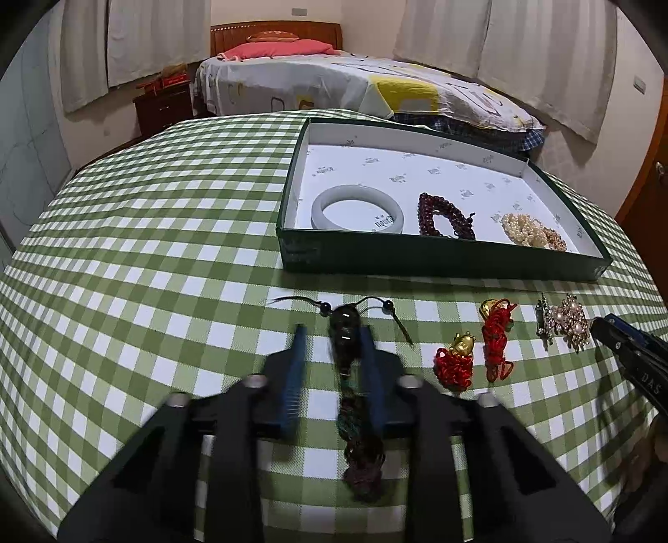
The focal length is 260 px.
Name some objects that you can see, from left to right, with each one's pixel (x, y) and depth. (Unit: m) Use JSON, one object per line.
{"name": "brown wooden nightstand", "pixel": [157, 111], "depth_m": 1.295}
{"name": "black beaded necklace", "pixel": [364, 454], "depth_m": 0.087}
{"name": "white jade bangle", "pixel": [371, 195], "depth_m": 0.206}
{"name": "bed", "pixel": [407, 93], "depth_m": 0.459}
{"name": "black beaded necklace", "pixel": [428, 205], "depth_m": 0.199}
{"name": "red cord gold charm", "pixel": [453, 368], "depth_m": 0.110}
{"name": "red cord gold charm", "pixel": [496, 314], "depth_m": 0.132}
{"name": "pearl bracelet", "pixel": [523, 229], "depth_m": 0.189}

